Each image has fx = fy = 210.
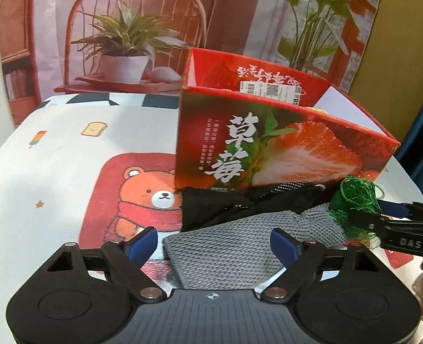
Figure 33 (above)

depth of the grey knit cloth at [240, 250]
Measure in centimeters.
17.2
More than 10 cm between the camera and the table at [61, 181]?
Yes.
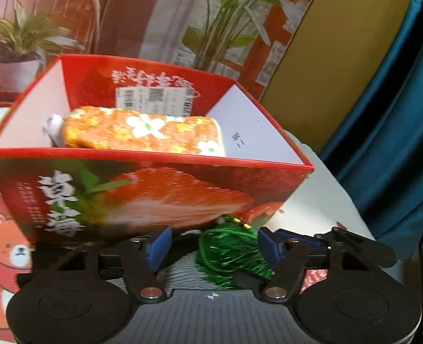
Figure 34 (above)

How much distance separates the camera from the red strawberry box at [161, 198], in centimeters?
15.9
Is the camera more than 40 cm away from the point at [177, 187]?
No.
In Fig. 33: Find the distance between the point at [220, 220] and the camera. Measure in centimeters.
19.8
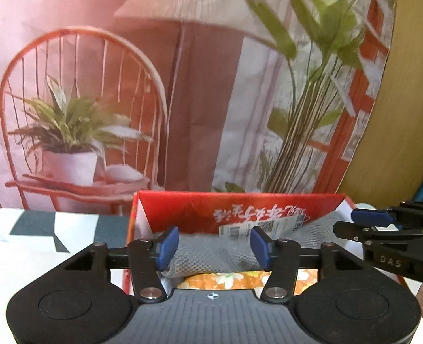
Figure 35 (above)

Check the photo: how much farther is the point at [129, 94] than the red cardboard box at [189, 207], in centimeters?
9.5
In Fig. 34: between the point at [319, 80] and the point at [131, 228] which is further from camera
point at [319, 80]
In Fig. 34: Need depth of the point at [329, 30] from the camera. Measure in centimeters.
43.1
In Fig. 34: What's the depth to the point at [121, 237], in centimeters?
18.1
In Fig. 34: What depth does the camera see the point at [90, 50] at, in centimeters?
36.2
